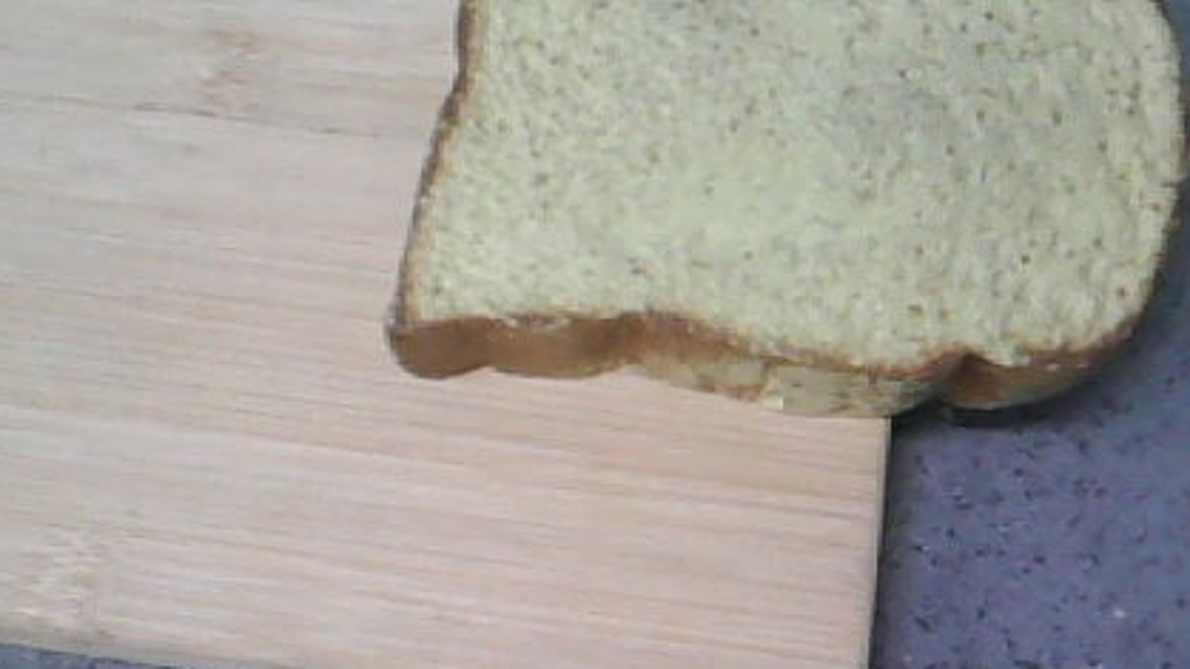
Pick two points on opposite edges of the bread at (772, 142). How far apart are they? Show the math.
True span ≈ 13.9 cm
Edges: (449, 104), (1178, 190)
Apparent span = √((1178 - 449)² + (190 - 104)²) = 734 px
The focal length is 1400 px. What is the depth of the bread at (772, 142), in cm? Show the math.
Distance from the camera = focal length × true span / apparent span = 1400 × 13.9 / 734 = 26.5 cm
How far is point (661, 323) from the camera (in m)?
0.252
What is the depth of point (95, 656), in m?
0.261
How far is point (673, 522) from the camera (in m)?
0.257
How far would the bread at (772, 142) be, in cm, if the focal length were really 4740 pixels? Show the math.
Distance from the camera = focal length × true span / apparent span = 4740 × 13.9 / 734 = 89.8 cm
